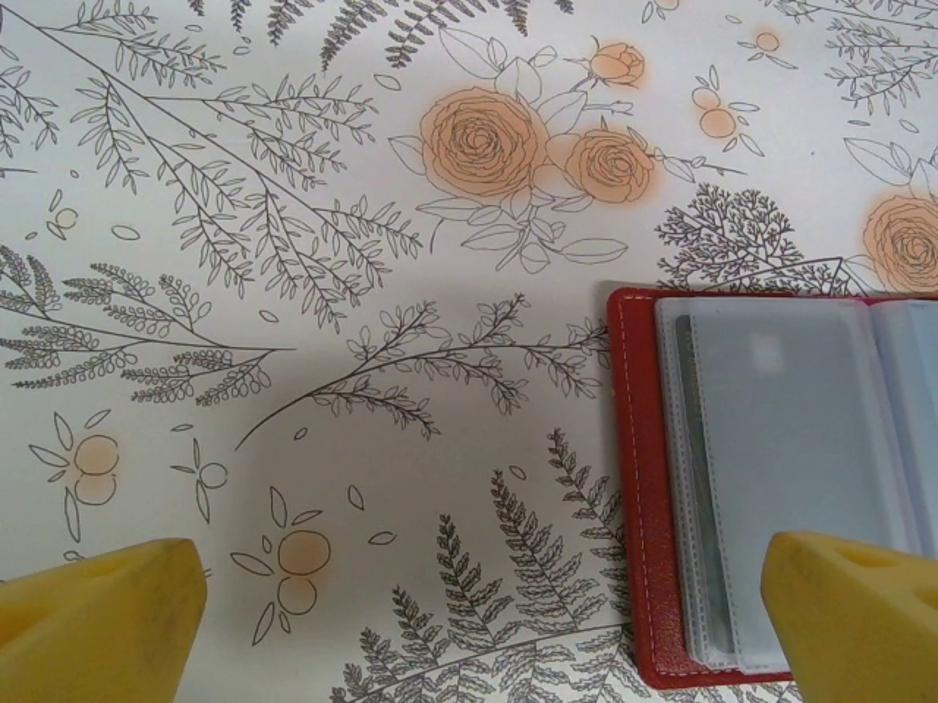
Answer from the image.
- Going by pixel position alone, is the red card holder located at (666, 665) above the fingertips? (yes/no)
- No.
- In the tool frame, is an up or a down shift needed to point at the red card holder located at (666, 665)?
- Down.
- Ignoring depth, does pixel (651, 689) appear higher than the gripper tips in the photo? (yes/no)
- No.
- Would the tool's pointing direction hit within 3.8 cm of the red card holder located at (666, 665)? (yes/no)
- No.
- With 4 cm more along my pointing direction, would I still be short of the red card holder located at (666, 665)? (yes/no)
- No.
